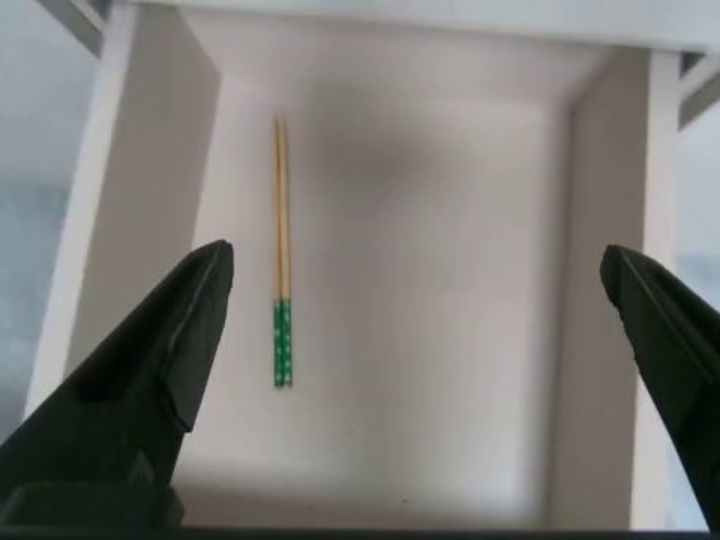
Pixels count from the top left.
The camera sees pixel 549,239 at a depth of 402 mm.
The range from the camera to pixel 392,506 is 388 mm.
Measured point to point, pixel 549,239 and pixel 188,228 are 300 mm apart.
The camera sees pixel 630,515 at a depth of 253 mm.
